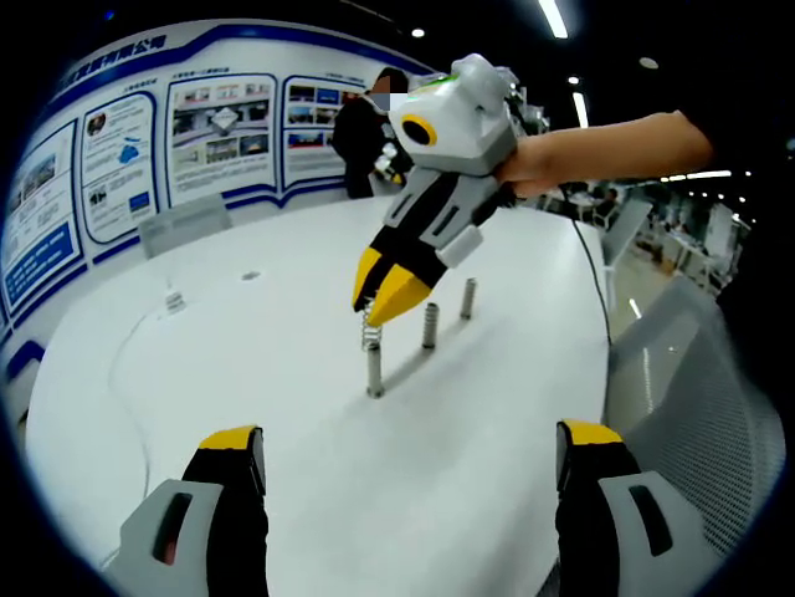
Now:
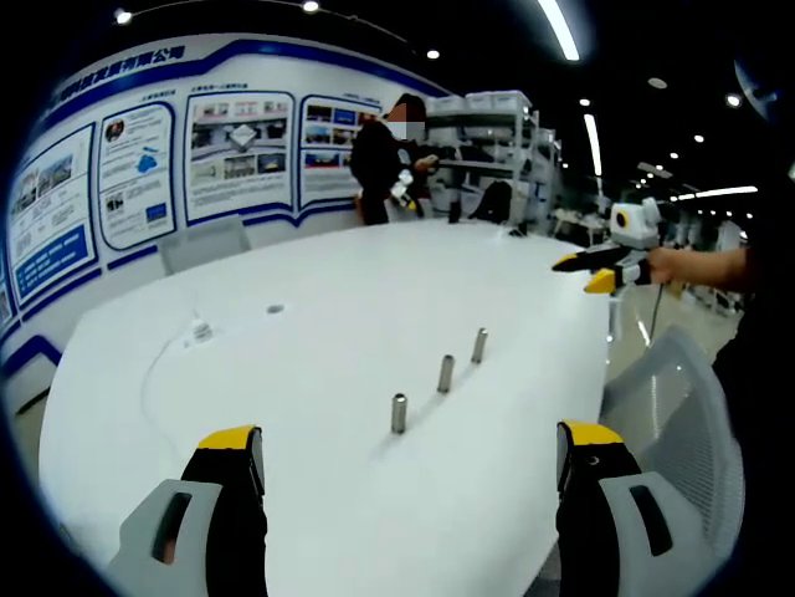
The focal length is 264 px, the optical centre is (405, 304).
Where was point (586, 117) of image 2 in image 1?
[575, 95]
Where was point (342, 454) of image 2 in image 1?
[309, 421]
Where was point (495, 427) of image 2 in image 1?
[489, 387]
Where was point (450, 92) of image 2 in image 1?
[435, 70]
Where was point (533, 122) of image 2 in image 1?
[521, 98]
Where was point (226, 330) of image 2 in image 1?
[199, 300]
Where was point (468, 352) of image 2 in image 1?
[456, 305]
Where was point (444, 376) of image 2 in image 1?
[429, 330]
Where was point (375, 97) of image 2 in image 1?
[359, 76]
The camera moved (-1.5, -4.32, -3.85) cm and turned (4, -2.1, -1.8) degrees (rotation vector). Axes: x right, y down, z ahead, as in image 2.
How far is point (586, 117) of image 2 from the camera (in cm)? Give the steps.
Same point in image 1: (575, 95)
Lens distortion: too large to triangulate
Depth ~ 292.0 cm
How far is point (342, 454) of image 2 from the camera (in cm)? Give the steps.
Same point in image 1: (309, 421)
Lens distortion: too large to triangulate
Depth ~ 24.5 cm
